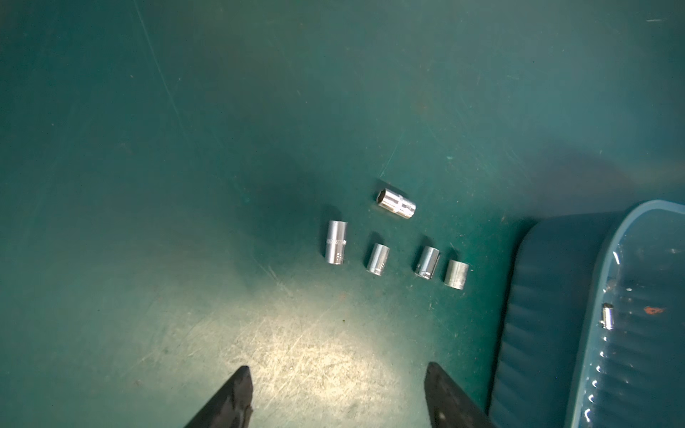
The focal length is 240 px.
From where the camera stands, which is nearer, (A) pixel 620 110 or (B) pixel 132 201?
(B) pixel 132 201

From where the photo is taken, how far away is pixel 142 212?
0.127 meters

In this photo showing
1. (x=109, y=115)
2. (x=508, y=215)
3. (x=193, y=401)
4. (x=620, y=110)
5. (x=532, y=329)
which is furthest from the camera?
(x=620, y=110)

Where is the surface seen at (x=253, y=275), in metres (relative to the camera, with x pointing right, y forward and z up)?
(-0.052, 0.145, -0.030)

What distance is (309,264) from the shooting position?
6.06 inches

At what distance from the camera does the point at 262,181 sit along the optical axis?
14.2 centimetres

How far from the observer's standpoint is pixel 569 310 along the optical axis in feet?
0.508

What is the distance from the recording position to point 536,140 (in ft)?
0.659

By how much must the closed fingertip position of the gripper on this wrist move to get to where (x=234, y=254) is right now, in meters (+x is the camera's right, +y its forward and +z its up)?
(-0.062, 0.046, 0.032)

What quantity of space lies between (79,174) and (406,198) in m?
0.180

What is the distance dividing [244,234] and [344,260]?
6.5 cm

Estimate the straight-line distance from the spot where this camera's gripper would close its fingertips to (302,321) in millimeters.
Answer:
66

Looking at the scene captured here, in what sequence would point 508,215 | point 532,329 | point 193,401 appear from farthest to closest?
point 508,215 → point 532,329 → point 193,401

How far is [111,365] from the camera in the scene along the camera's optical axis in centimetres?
12.8

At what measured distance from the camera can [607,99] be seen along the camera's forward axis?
0.221 meters

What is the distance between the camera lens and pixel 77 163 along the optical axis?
11.7cm

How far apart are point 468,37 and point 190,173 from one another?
208 millimetres

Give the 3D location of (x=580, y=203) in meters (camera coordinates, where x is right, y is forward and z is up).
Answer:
(0.224, 0.222, 0.016)

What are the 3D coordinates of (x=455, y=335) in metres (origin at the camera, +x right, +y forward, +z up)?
(0.093, 0.192, -0.086)

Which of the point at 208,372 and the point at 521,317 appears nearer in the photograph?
the point at 208,372

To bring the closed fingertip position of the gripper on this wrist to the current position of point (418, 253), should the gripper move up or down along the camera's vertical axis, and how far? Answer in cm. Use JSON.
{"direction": "up", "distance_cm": 2.8}

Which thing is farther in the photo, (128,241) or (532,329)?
(532,329)

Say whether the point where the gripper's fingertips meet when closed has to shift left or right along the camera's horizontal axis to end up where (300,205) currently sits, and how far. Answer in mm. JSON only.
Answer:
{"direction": "left", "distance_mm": 25}

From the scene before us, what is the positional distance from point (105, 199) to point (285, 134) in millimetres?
98

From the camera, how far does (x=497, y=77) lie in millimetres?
185

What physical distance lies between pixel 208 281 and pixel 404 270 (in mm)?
127

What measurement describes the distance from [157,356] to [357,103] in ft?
0.599
